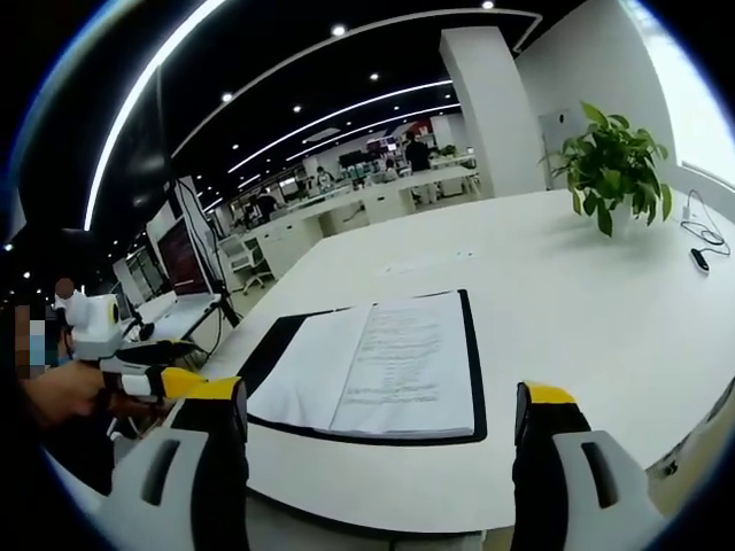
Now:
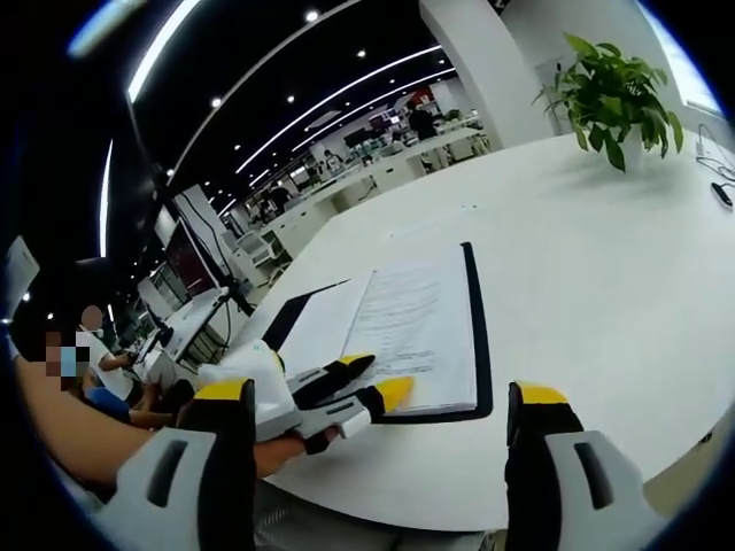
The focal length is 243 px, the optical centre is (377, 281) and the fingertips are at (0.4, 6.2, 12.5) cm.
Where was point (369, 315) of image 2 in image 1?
[371, 345]
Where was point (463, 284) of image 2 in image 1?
[460, 328]
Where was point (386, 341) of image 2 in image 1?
[389, 371]
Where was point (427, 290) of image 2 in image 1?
[428, 330]
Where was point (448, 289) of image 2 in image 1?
[448, 332]
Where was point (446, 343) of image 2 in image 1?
[446, 379]
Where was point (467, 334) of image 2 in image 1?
[465, 372]
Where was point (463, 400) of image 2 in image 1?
[462, 425]
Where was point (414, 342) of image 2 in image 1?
[418, 376]
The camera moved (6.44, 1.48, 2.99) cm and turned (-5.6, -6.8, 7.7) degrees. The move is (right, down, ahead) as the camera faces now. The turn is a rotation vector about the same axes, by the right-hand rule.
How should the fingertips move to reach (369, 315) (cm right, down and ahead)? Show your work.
Same point in image 1: (371, 345)
Lens distortion: small
Corrected for the turn = (371, 345) rotated by (5.6, 6.8, -7.7) degrees = (407, 319)
Parallax in x = 407 - 369 = 38 px
Pixels from centre = 407 - 377 = 30 px
Depth = (focal length * move right - pixels from centre * move ahead) / parallax = (243 * 6.44 - 30 * 2.99) / 38 = (1564.92 - 89.7) / 38 = 1475.22 / 38 = 38.8 cm
Right of the camera = (x - centre x) * depth / focal length = (369 - 377) * 38.8 / 243 = -1.3 cm
Down from the camera = (y - centre y) * depth / focal length = (315 - 281) * 38.8 / 243 = 5.4 cm
From the fingertips = (right, down, depth) - fingertips = (-1.3, 5.4, 38.8) - (0.4, 6.2, 12.5) = (-1.7, -0.8, 26.3) cm
Would closing now pinch that exact spot? no
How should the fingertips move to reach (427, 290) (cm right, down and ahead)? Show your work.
Same point in image 1: (428, 330)
Lens distortion: small
Corrected for the turn = (428, 330) rotated by (5.6, 6.8, -7.7) degrees = (463, 298)
Parallax in x = 463 - 427 = 36 px
Pixels from centre = 463 - 377 = 86 px
Depth = (focal length * move right - pixels from centre * move ahead) / parallax = (243 * 6.44 - 86 * 2.99) / 36 = (1564.92 - 257.14) / 36 = 1307.78 / 36 = 36.3 cm
Right of the camera ~ 7.6 cm
Down from the camera ~ 1.5 cm
From the fingertips = (right, down, depth) - fingertips = (7.6, 1.5, 36.3) - (0.4, 6.2, 12.5) = (7.2, -4.7, 23.8) cm
Would closing now pinch that exact spot? no
